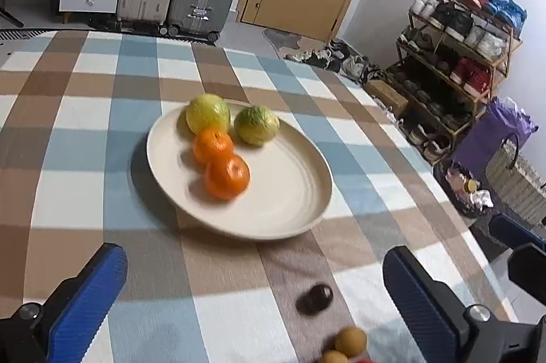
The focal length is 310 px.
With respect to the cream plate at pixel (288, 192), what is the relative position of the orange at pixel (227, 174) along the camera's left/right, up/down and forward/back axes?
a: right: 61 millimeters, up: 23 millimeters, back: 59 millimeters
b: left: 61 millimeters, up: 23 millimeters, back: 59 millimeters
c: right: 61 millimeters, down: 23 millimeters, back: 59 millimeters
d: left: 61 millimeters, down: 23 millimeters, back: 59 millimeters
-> b
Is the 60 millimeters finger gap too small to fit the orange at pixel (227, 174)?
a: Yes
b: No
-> b
